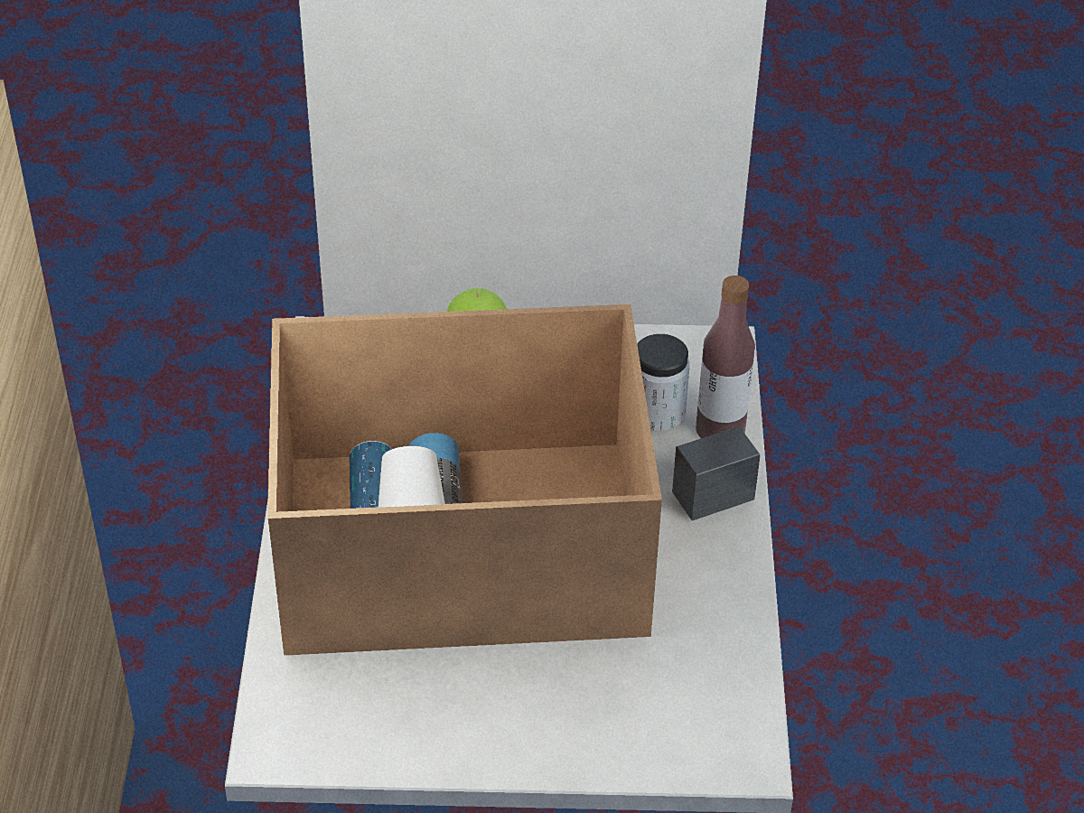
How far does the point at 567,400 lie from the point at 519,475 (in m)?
0.106

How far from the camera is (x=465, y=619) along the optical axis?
2241 mm

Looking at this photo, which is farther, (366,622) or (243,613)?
(243,613)

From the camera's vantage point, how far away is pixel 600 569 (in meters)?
2.200

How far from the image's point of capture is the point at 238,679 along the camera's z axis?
3357 millimetres

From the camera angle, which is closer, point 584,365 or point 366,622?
point 366,622

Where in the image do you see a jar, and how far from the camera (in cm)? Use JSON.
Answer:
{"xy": [664, 378], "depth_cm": 244.9}

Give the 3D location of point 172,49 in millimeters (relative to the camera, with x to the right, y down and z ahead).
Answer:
(-811, -785, 4593)

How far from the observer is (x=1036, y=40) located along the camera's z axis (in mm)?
4664

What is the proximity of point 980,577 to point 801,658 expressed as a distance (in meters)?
0.364

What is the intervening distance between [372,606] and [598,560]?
24.5 centimetres

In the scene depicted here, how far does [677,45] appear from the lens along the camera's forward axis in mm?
2739

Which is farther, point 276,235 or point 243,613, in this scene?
point 276,235

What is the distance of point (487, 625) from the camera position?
88.62 inches

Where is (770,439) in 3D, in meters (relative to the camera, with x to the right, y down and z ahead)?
(0.411, 0.059, 3.761)

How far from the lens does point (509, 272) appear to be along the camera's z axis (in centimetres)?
302.0

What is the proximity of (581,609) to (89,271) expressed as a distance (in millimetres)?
2093

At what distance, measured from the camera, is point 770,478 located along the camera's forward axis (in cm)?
369.2
